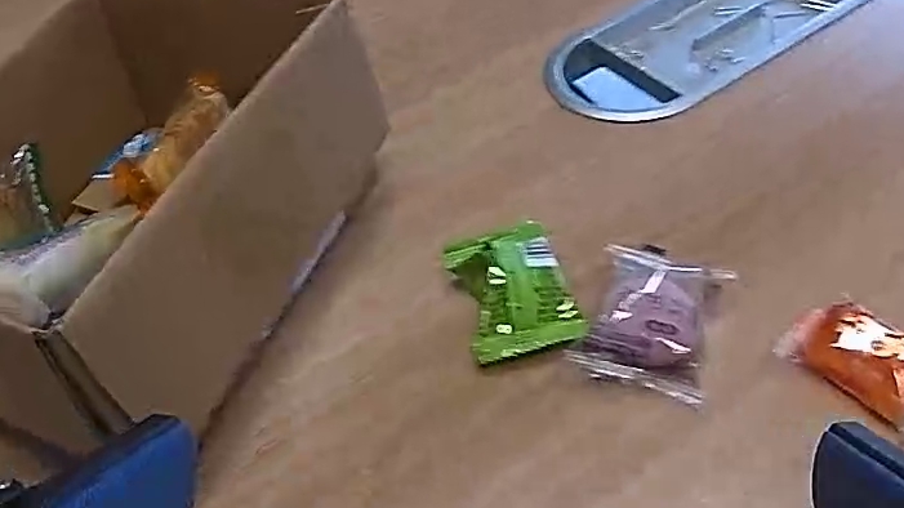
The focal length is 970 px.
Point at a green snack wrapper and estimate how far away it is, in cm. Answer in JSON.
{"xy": [507, 271], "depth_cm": 38.4}
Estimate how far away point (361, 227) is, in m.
0.450
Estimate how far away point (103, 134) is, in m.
0.482
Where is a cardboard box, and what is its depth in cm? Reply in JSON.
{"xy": [177, 312], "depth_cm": 32.6}
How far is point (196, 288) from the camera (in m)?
0.333
